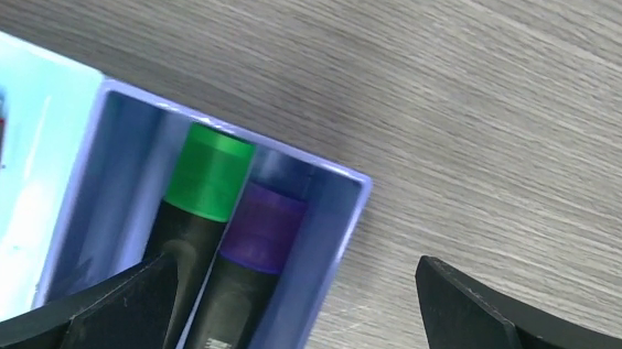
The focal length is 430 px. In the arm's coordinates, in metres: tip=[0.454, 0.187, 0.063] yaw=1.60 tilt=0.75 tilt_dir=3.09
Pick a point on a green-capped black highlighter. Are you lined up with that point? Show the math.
Green-capped black highlighter: pixel (207, 177)
Spot straight below the gripper: (293, 266)
Gap right in the picture ≈ -0.030 m
Gap up in the picture ≈ 0.029 m
Picture right, in the arm's axes = (cos(yaw), sin(yaw)) = (cos(1.60), sin(1.60)) = (-0.029, 1.000)
Picture up, in the arm's axes = (-sin(yaw), cos(yaw)) = (-1.000, -0.029)
Move = gap right × picture right + gap up × picture up = -0.030 × (-0.029, 1.000) + 0.029 × (-1.000, -0.029) = (-0.028, -0.031) m
New position = tip + move = (0.454, 0.187) + (-0.028, -0.031) = (0.426, 0.156) m
Length of the move = √((-0.028)² + (-0.031)²) = 0.042 m
Lined up (within 0.02 m)? 0.042 ≥ 0.02, so no
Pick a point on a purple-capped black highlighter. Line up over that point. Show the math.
Purple-capped black highlighter: pixel (261, 231)
Spot straight below the gripper: (293, 266)
Gap right in the picture ≈ -0.011 m
Gap up in the picture ≈ 0.009 m
Picture right, in the arm's axes = (cos(yaw), sin(yaw)) = (cos(1.60), sin(1.60)) = (-0.029, 1.000)
Picture up, in the arm's axes = (-sin(yaw), cos(yaw)) = (-1.000, -0.029)
Move = gap right × picture right + gap up × picture up = -0.011 × (-0.029, 1.000) + 0.009 × (-1.000, -0.029) = (-0.009, -0.011) m
New position = tip + move = (0.454, 0.187) + (-0.009, -0.011) = (0.445, 0.176) m
Length of the move = √((-0.009)² + (-0.011)²) = 0.014 m
Lined up before the move (within 0.02 m)? 0.014 < 0.02, so yes
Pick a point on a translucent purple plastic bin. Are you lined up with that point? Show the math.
Translucent purple plastic bin: pixel (330, 270)
Spot straight below the gripper: (293, 266)
Gap right in the picture ≈ 0.008 m
Gap up in the picture ≈ 0.006 m
Picture right, in the arm's axes = (cos(yaw), sin(yaw)) = (cos(1.60), sin(1.60)) = (-0.029, 1.000)
Picture up, in the arm's axes = (-sin(yaw), cos(yaw)) = (-1.000, -0.029)
Move = gap right × picture right + gap up × picture up = 0.008 × (-0.029, 1.000) + 0.006 × (-1.000, -0.029) = (-0.006, 0.008) m
New position = tip + move = (0.454, 0.187) + (-0.006, 0.008) = (0.448, 0.195) m
Length of the move = √((-0.006)² + 0.008²) = 0.010 m
Lined up (within 0.02 m)? 0.010 < 0.02, so yes
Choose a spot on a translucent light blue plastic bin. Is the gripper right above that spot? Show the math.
Translucent light blue plastic bin: pixel (35, 171)
Spot straight below the gripper: (293, 266)
Gap right in the picture ≈ -0.105 m
Gap up in the picture ≈ 0.030 m
Picture right, in the arm's axes = (cos(yaw), sin(yaw)) = (cos(1.60), sin(1.60)) = (-0.029, 1.000)
Picture up, in the arm's axes = (-sin(yaw), cos(yaw)) = (-1.000, -0.029)
Move = gap right × picture right + gap up × picture up = -0.105 × (-0.029, 1.000) + 0.030 × (-1.000, -0.029) = (-0.027, -0.106) m
New position = tip + move = (0.454, 0.187) + (-0.027, -0.106) = (0.427, 0.081) m
Length of the move = √((-0.027)² + (-0.106)²) = 0.109 m
Lined up (within 0.02 m)? 0.109 ≥ 0.02, so no
